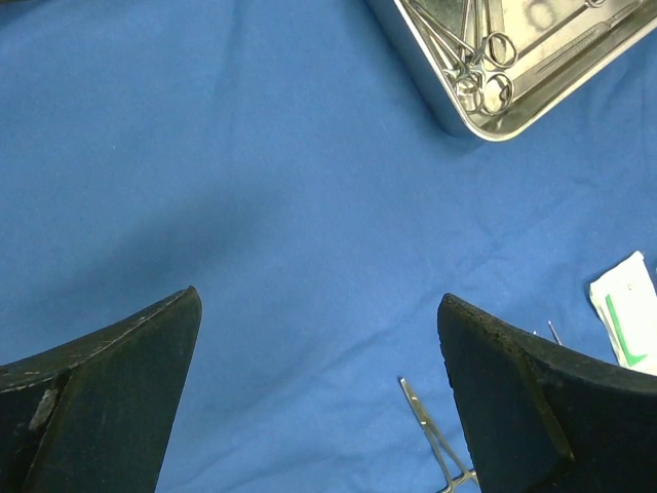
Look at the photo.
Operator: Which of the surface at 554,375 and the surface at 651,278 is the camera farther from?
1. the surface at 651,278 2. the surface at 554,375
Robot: 1.
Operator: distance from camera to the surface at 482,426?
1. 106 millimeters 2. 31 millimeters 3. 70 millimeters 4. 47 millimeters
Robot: 1.
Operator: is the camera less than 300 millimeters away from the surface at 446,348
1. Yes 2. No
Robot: 1.
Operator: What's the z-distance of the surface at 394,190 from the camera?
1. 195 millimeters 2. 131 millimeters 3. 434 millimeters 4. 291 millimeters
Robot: 4.
